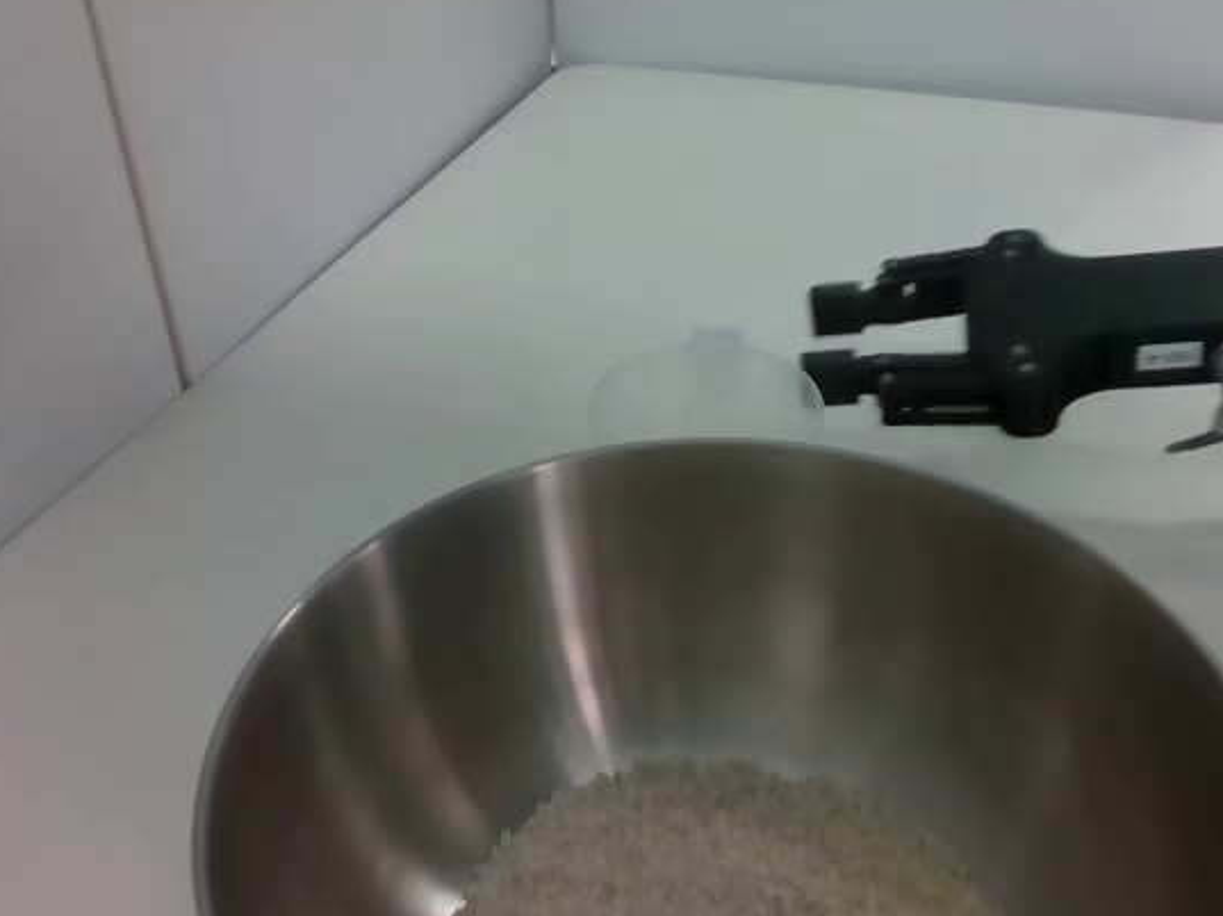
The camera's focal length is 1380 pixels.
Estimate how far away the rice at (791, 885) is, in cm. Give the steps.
True size ≈ 12.6 cm
Edges: (474, 885), (971, 885)
Size in pixels = 971 - 474 = 497 px
Distance from the camera = focal length · true size / size in pixels = 1380 · 12.6 / 497 = 35.0 cm
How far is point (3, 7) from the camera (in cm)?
45.6
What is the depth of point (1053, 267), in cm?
42.9
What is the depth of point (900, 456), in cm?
51.0
